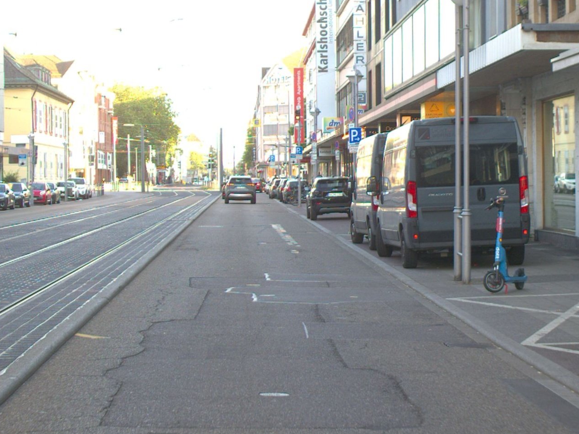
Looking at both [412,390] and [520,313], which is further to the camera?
[520,313]

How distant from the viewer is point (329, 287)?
2190 cm

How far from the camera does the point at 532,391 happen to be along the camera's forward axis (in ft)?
37.5

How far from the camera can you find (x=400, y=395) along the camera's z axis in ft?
36.7

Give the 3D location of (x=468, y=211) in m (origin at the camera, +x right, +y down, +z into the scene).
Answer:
(2.88, -0.08, 25.15)

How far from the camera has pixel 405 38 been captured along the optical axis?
191 ft

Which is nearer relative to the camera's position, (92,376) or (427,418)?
(427,418)

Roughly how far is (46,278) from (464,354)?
30.6 ft

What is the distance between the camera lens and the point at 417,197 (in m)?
26.1

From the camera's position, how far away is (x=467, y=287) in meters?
21.7

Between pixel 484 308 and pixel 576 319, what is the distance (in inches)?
74.7

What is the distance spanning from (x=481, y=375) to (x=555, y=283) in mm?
9644

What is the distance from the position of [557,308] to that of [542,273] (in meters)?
5.49

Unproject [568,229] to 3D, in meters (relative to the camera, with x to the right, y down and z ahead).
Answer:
(5.88, 0.27, 32.95)

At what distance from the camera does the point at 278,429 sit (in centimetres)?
947

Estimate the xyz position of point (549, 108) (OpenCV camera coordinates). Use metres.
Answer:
(5.73, -2.39, 34.46)

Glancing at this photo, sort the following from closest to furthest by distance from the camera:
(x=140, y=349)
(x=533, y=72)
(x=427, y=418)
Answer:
(x=427, y=418) < (x=140, y=349) < (x=533, y=72)

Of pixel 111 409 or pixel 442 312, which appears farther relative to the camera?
pixel 442 312

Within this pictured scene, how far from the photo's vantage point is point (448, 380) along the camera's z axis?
1202 centimetres

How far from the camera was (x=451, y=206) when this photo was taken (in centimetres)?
2541

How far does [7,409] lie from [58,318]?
19.2ft

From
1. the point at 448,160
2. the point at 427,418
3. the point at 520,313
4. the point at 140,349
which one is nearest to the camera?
the point at 427,418

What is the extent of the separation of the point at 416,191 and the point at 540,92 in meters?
9.73
